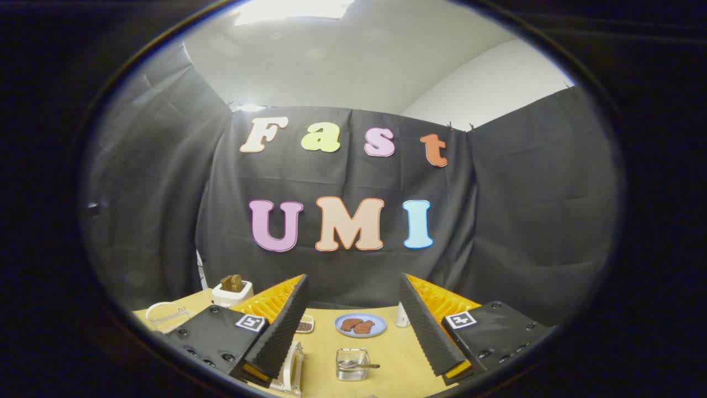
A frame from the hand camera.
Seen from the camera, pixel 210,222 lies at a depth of 80.4 cm.
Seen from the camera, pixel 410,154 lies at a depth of 102.9 cm.
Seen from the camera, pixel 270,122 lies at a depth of 100.9 cm.
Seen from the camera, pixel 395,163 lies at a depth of 101.1 cm.
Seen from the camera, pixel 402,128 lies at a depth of 108.1 cm.
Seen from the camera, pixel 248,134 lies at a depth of 97.0 cm.
